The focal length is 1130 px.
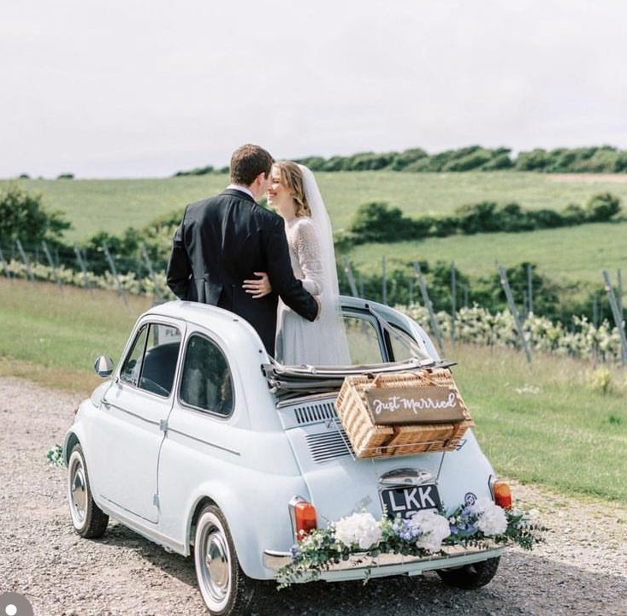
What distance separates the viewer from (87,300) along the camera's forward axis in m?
29.6

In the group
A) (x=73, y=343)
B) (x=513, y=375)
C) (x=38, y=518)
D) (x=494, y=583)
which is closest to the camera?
(x=494, y=583)

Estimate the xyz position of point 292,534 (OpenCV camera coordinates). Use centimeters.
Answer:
(-11, 116, 578)

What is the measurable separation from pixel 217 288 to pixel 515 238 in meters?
50.5

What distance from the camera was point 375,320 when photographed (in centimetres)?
743

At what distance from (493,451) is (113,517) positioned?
516cm

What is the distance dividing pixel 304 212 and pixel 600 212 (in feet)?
182

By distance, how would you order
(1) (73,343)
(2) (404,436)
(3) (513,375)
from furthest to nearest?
1. (1) (73,343)
2. (3) (513,375)
3. (2) (404,436)

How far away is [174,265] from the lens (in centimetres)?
734

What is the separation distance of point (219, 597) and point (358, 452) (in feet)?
3.82

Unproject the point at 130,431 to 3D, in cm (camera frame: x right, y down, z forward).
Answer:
(-117, 79, 722)

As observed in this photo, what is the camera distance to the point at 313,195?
7402mm

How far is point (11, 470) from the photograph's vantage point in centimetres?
1033

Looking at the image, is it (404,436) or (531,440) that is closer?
(404,436)

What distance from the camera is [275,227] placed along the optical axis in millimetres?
6905

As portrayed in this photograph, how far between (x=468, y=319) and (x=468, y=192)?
46.5m

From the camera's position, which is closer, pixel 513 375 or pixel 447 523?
pixel 447 523

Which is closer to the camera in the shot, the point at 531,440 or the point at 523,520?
the point at 523,520

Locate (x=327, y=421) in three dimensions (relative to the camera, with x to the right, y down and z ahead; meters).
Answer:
(0.08, 0.62, 6.19)

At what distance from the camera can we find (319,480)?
5884 mm

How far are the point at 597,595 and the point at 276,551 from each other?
223 cm

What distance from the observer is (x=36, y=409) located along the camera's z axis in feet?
46.3

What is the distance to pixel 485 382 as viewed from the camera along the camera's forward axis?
16447mm
